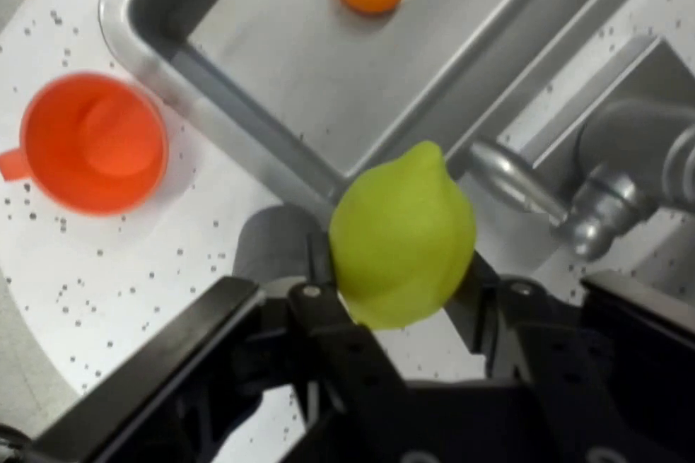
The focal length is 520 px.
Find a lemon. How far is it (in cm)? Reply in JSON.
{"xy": [405, 230], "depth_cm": 13.6}
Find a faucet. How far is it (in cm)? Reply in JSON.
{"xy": [650, 151], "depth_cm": 19.6}
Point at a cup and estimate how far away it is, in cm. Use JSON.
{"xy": [95, 142], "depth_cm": 24.3}
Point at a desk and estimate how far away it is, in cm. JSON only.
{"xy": [134, 273], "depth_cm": 26.7}
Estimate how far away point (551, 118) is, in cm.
24.0
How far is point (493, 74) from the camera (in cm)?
25.1
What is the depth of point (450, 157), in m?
0.240
